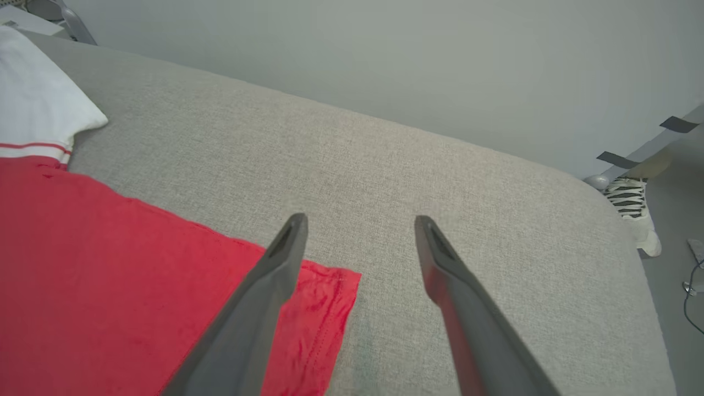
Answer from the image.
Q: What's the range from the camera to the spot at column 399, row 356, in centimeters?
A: It's 19.0 cm away.
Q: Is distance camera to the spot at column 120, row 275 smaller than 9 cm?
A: no
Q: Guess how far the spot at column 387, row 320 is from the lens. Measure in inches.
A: Roughly 7.9 in.
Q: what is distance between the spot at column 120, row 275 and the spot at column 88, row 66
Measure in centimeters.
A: It comes to 28.4 cm.
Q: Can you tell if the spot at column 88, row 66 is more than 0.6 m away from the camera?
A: no
